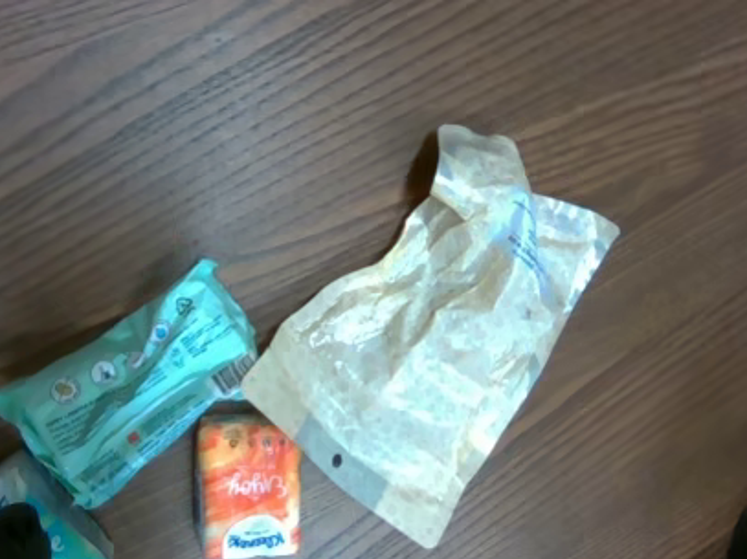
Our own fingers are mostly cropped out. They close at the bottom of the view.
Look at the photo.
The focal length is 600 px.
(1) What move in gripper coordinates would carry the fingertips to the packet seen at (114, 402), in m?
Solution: It's 0.112m to the left, 0.083m down and 0.169m forward in the gripper's frame.
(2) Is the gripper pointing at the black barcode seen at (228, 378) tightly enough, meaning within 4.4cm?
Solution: no
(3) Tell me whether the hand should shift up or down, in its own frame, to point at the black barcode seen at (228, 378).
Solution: It's down in the gripper's frame.
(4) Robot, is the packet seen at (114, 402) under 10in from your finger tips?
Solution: yes
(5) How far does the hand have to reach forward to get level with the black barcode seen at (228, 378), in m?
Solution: About 0.188m, forward only.
